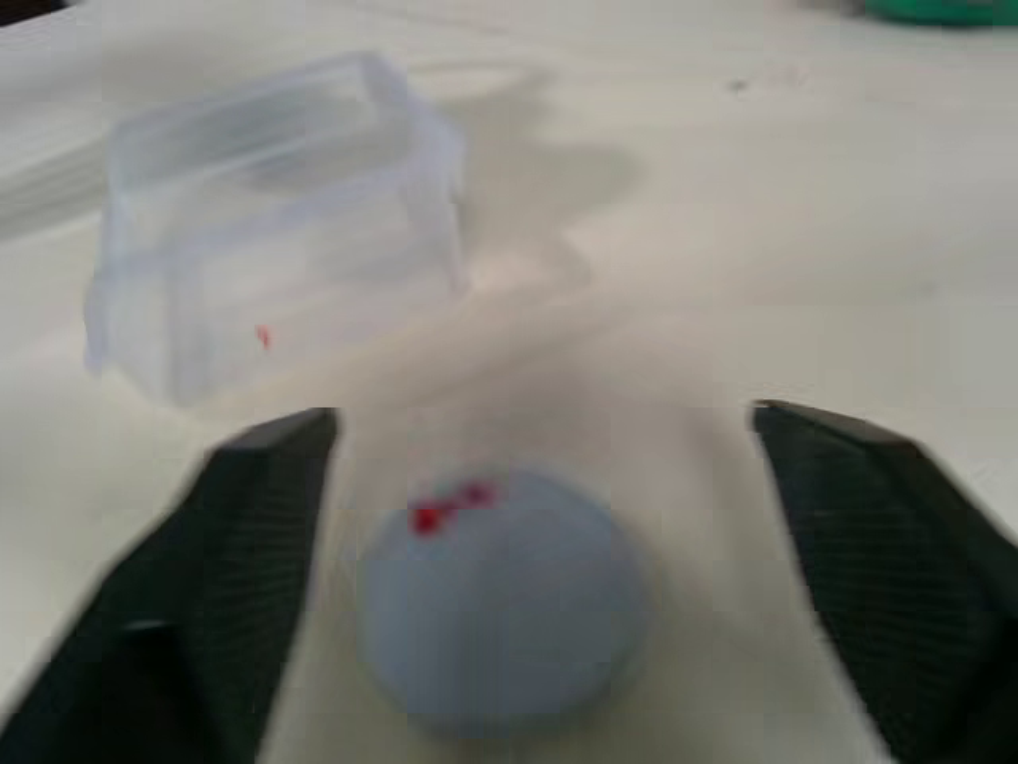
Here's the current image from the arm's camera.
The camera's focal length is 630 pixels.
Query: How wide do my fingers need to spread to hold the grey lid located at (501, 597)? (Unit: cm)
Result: 4.6 cm
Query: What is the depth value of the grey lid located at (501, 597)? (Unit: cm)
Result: 9.4 cm
